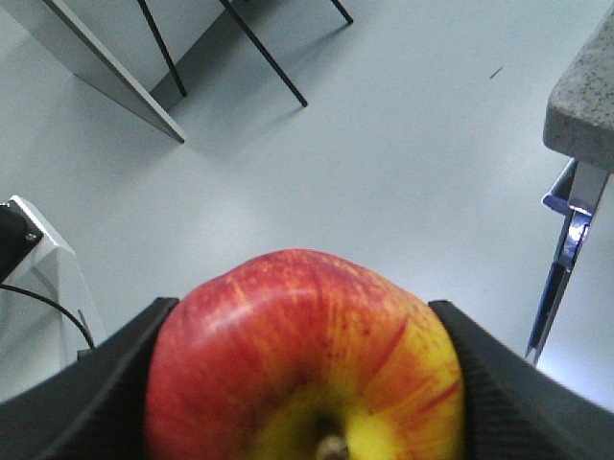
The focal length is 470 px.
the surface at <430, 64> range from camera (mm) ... 1424
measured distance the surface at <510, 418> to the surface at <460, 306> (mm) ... 1091
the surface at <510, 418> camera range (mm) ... 73
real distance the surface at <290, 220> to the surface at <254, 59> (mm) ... 680
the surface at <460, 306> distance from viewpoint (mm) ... 1099
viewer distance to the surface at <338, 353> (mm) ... 89
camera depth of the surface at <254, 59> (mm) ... 1690
